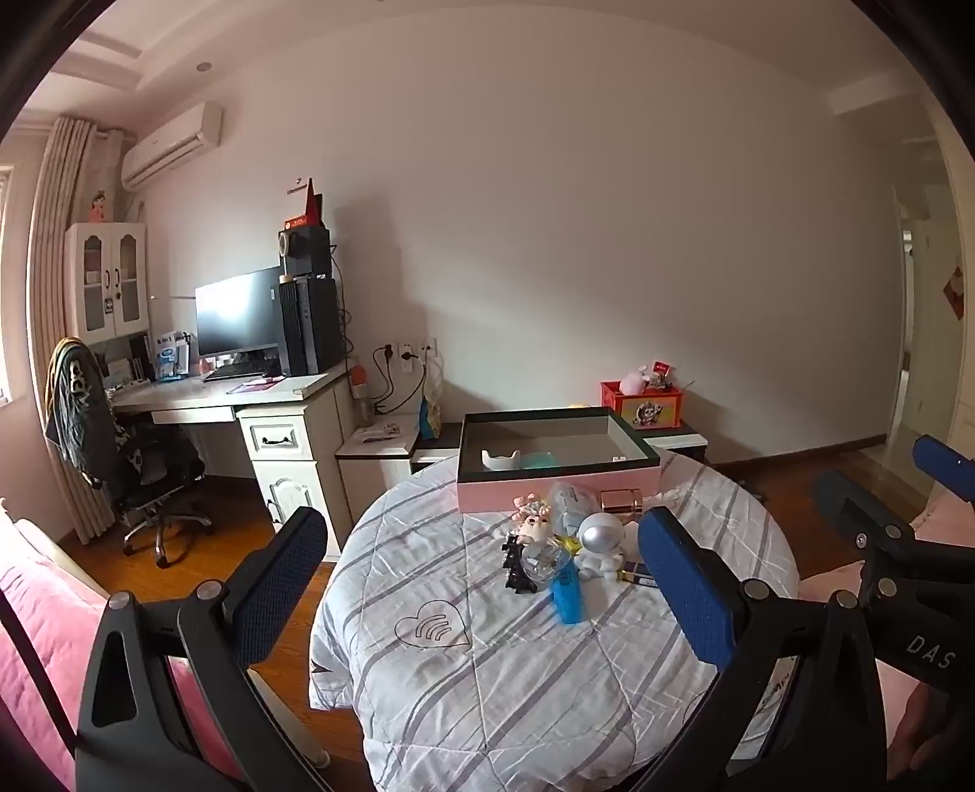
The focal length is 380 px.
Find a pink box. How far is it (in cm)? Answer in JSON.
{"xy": [584, 446], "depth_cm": 64.6}
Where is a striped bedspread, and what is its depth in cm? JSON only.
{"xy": [465, 680], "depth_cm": 23.6}
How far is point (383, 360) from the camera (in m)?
1.614
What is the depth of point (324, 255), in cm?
135.4
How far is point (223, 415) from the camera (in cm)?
114.1
